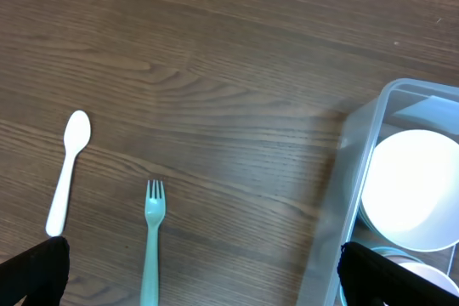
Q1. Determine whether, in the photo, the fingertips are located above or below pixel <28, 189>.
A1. The fingertips appear below pixel <28, 189> in the photo.

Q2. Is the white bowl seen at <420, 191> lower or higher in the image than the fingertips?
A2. In the image, the white bowl seen at <420, 191> appears higher than the fingertips.

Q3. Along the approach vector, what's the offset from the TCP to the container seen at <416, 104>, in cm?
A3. Around 20.0cm forward.

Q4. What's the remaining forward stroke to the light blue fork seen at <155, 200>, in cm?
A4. 20.9cm ahead.

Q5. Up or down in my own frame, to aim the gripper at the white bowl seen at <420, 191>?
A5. Move the gripper down.

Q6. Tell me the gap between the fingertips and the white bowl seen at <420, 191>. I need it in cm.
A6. It's 32.1cm.

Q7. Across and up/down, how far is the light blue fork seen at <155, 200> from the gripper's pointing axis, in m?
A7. Move the gripper 0.062m left and 0.128m down.

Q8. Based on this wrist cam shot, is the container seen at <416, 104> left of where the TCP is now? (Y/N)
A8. N

